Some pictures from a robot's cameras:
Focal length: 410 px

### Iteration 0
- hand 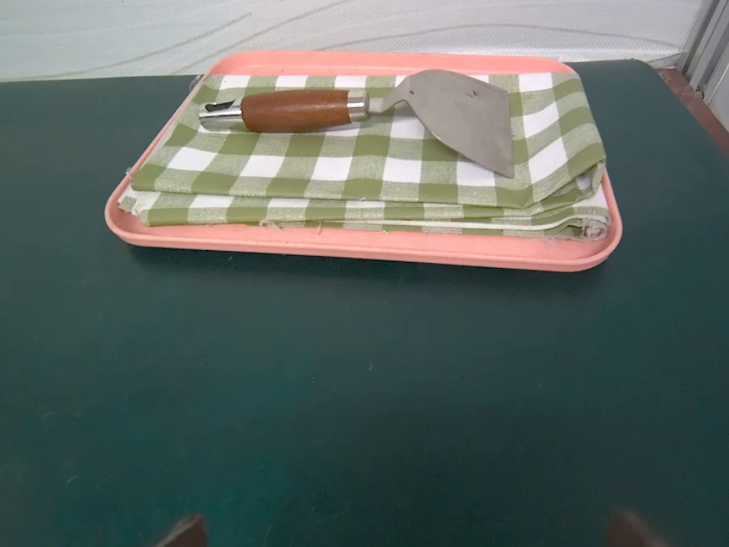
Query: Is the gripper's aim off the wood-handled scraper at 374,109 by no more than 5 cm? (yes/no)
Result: No.

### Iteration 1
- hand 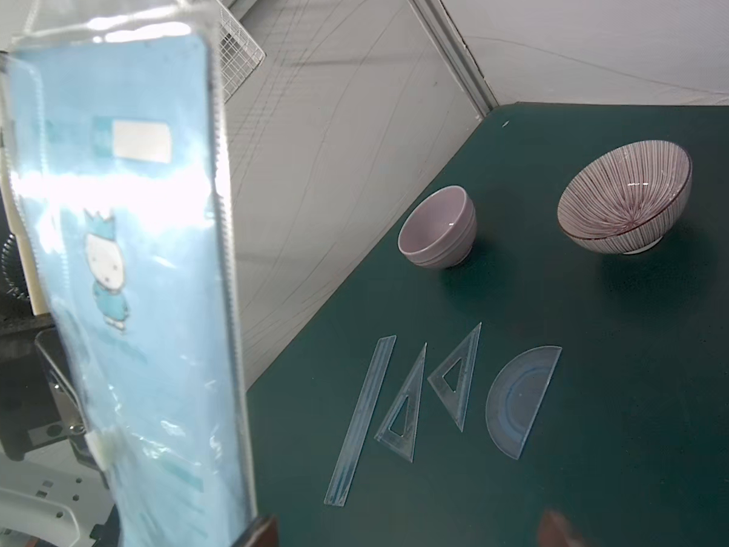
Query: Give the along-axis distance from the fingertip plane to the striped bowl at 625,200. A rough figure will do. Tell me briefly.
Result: I'd say 35 cm.
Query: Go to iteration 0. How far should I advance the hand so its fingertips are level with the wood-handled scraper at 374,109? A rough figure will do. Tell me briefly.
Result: Roughly 26 cm.
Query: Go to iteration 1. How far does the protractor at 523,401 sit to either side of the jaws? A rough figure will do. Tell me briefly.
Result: Close to 11 cm to the right.

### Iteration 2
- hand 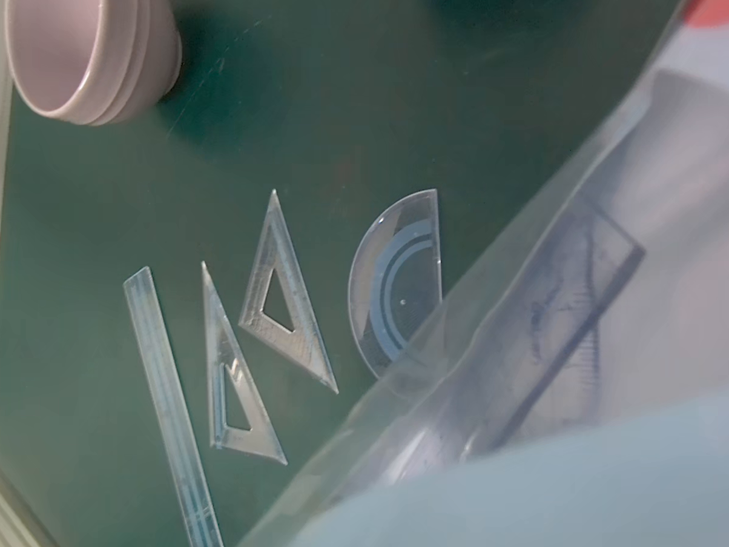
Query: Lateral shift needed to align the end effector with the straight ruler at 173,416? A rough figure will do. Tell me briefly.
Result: Roughly 18 cm to the left for the straight ruler at 173,416.
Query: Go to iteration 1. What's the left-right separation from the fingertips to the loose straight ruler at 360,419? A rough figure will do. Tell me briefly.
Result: That's 6 cm to the left.
